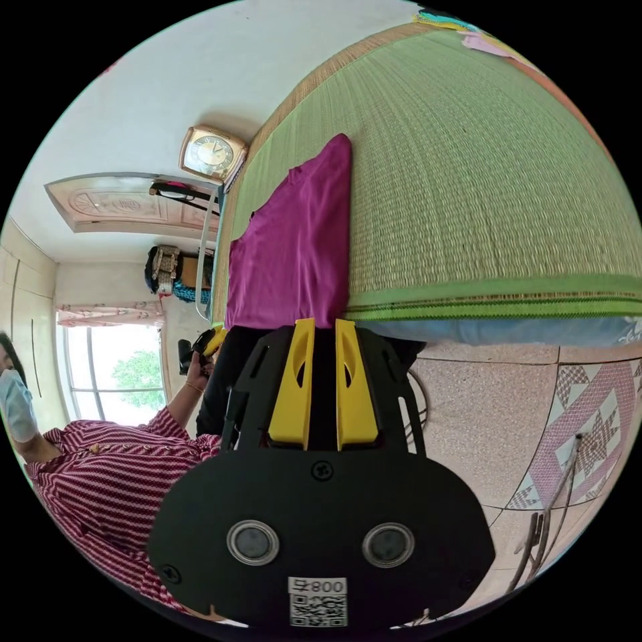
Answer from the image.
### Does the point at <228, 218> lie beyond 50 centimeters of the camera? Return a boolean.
True

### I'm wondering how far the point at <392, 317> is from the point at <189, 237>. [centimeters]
251.2

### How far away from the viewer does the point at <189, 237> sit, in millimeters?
1761

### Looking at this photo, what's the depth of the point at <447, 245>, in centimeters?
14.4

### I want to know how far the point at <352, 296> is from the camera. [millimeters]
226

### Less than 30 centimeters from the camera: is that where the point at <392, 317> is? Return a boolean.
True

